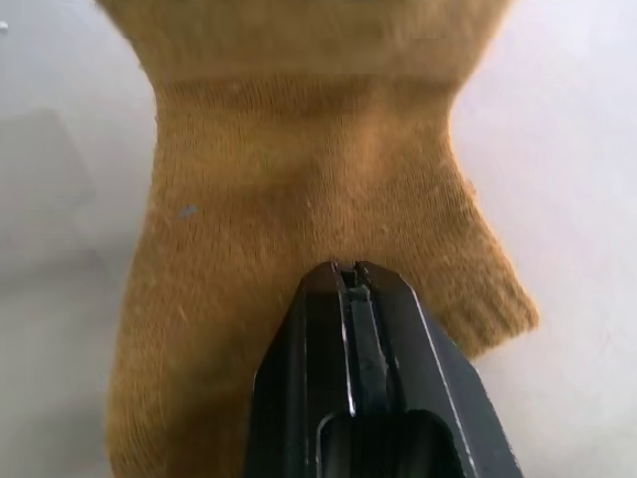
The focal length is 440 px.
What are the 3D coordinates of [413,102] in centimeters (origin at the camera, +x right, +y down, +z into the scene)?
(2.4, -3.4, 10.9)

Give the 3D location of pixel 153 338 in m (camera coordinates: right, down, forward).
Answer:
(-0.032, 0.019, 0.082)

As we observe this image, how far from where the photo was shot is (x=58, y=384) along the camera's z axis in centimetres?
8.7

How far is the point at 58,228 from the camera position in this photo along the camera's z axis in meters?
0.11

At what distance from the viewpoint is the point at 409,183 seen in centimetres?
10.5

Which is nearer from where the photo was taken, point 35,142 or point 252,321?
point 252,321

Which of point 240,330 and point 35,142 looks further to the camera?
point 35,142

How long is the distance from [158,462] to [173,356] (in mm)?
18

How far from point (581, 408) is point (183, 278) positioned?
0.332ft

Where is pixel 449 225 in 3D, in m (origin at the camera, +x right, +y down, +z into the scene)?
(0.030, -0.003, 0.102)

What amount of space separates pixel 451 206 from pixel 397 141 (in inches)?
0.81

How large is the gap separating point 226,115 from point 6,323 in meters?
0.07

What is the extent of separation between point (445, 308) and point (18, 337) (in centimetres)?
9.5

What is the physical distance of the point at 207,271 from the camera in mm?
90

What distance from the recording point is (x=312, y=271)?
92mm

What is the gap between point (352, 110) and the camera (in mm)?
103

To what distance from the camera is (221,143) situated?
0.323ft

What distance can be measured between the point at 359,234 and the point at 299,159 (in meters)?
0.02

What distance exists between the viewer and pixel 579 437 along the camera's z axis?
4.19 inches

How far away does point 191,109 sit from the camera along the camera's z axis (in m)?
0.10
